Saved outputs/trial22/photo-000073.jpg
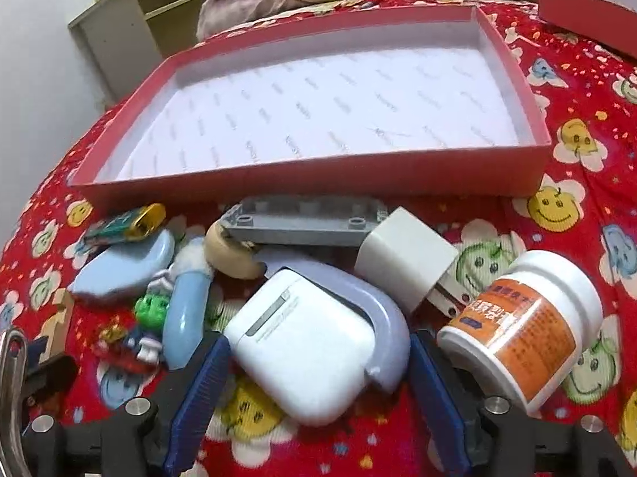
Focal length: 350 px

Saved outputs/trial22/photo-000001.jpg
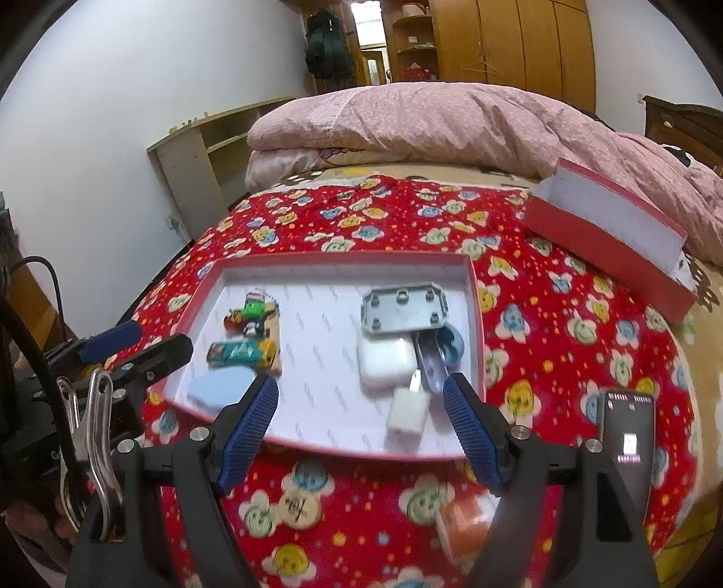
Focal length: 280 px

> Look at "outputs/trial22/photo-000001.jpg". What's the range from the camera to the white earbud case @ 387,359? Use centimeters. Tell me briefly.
That's 20.1 centimetres.
